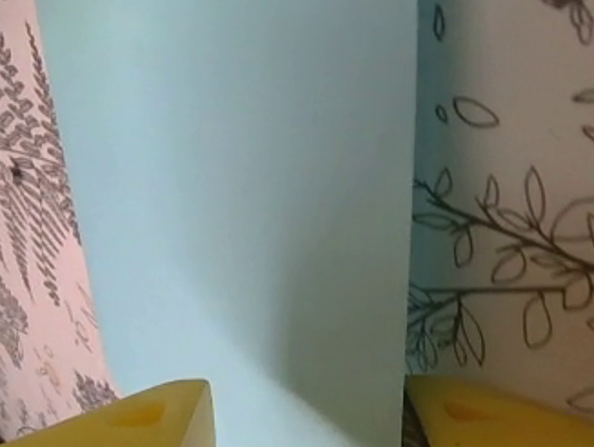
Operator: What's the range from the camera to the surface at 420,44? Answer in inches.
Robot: 2.8in
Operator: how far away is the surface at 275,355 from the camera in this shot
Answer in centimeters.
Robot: 11.7cm
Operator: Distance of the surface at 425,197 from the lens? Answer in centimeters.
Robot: 8.1cm
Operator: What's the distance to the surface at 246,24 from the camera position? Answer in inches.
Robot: 3.5in
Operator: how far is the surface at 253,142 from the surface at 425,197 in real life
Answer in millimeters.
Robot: 29mm
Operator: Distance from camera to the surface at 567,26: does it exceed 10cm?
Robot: no
